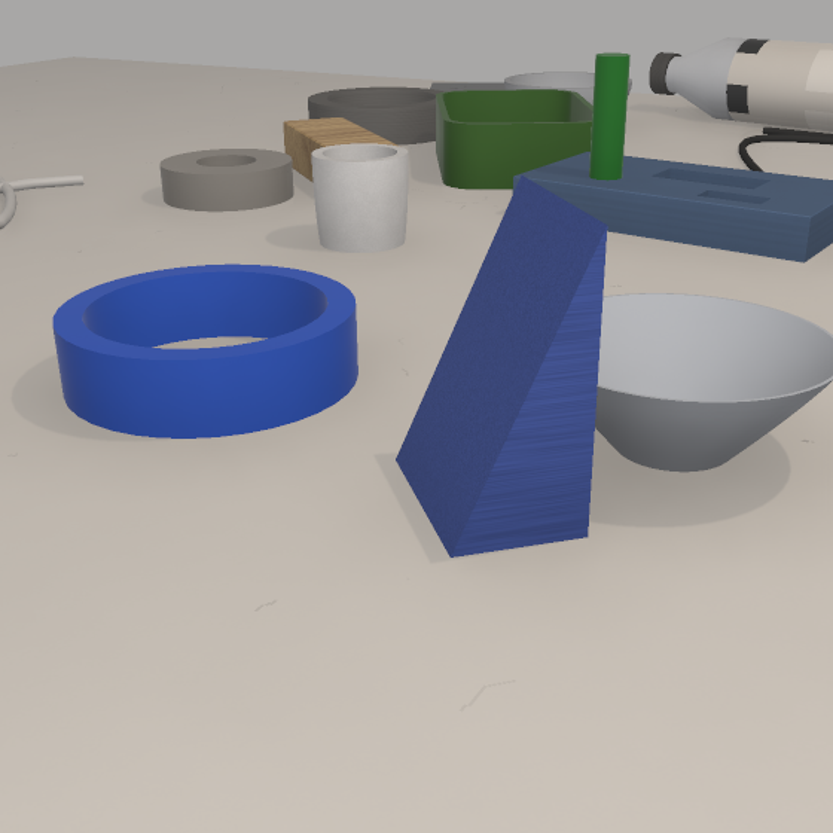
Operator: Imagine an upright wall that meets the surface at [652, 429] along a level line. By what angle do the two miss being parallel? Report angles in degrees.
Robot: 39
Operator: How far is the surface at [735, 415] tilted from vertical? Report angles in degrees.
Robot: 36
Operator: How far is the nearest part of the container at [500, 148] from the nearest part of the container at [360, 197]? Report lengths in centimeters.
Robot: 9.7
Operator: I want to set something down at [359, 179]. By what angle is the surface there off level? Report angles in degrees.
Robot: 89
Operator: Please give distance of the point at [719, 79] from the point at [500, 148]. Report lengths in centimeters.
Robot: 26.0
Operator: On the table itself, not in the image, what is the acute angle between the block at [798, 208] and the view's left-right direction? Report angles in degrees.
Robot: 36
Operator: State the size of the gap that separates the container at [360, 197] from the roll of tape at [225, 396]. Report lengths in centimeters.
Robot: 10.2
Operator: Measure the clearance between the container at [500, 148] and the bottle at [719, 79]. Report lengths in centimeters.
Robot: 13.5
